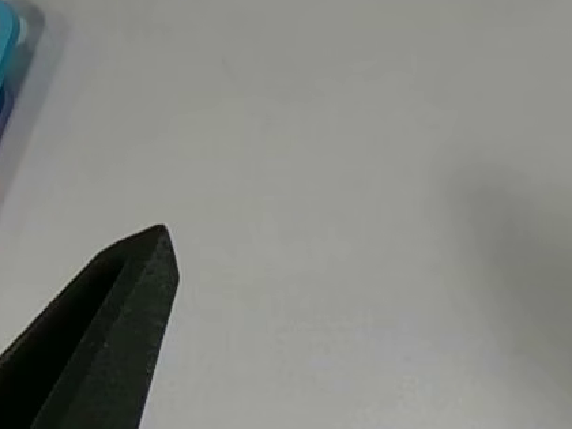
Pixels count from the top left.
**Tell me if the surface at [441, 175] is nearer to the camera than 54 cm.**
yes

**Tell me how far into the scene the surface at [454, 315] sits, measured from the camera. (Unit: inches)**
9.3 in

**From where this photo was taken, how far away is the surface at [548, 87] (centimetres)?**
23.7 cm

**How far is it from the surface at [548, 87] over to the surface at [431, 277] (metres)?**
0.061 m

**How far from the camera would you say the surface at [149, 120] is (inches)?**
11.0 in

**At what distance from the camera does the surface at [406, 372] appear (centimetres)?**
23.9 cm

